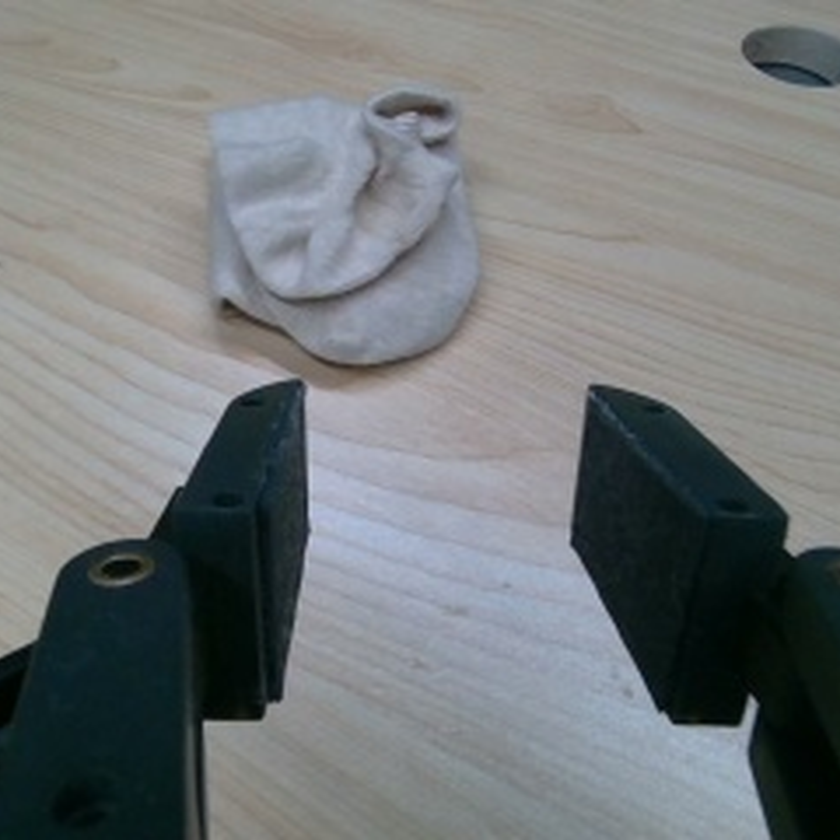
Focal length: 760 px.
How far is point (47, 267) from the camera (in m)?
0.25
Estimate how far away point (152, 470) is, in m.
0.21
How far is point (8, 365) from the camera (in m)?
0.23
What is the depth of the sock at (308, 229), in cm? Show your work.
True size ≈ 8.3 cm
Edges: (211, 229), (474, 229)
Size in pixels = 474 - 211 = 263 px
Distance from the camera = focal length * true size / size in pixels = 760 * 8.3 / 263 = 24.0 cm
